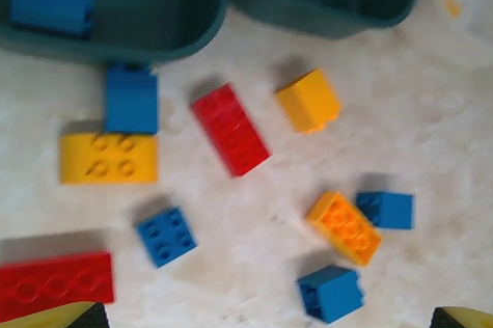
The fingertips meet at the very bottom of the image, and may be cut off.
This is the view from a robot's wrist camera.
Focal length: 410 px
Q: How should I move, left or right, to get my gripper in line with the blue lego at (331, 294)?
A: right
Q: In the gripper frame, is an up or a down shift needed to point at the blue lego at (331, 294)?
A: down
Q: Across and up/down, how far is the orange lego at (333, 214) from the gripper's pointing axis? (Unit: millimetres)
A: 53 right; 104 down
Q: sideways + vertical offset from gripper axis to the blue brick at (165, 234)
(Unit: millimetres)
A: 69 left; 83 down
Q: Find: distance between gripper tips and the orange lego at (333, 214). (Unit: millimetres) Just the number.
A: 248
